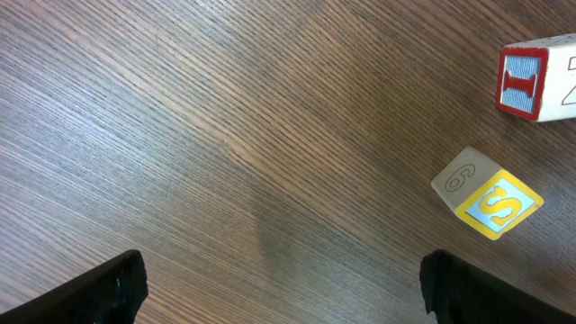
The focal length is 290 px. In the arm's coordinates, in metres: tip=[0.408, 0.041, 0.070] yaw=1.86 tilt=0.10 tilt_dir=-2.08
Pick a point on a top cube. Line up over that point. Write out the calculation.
Top cube: pixel (536, 76)
Spot straight below the gripper: (296, 168)
Gap right in the image ~ 0.097 m
Gap up in the image ~ 0.057 m
Image right, in the arm's axes = (cos(yaw), sin(yaw)) = (cos(1.86), sin(1.86)) = (-0.285, 0.958)
Image up, in the arm's axes = (-sin(yaw), cos(yaw)) = (-0.958, -0.285)
Move = gap right * image right + gap up * image up = 0.097 * (-0.285, 0.958) + 0.057 * (-0.958, -0.285) = (-0.082, 0.077) m
Target = tip + move = (0.408, 0.041) + (-0.082, 0.077) = (0.326, 0.118) m
Distance to move = sqrt((-0.082)**2 + 0.077**2) = 0.112 m
Already lined up (within 0.02 m)? 0.112 >= 0.02, so no
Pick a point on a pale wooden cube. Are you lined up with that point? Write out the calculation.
Pale wooden cube: pixel (489, 198)
Spot straight below the gripper: (296, 168)
Gap right in the image ~ 0.090 m
Gap up in the image ~ 0.002 m
Image right, in the arm's axes = (cos(yaw), sin(yaw)) = (cos(1.86), sin(1.86)) = (-0.285, 0.958)
Image up, in the arm's axes = (-sin(yaw), cos(yaw)) = (-0.958, -0.285)
Move = gap right * image right + gap up * image up = 0.090 * (-0.285, 0.958) + 0.002 * (-0.958, -0.285) = (-0.028, 0.086) m
Target = tip + move = (0.408, 0.041) + (-0.028, 0.086) = (0.380, 0.127) m
Distance to move = sqrt((-0.028)**2 + 0.086**2) = 0.090 m
Lined up (within 0.02 m)? 0.090 >= 0.02, so no
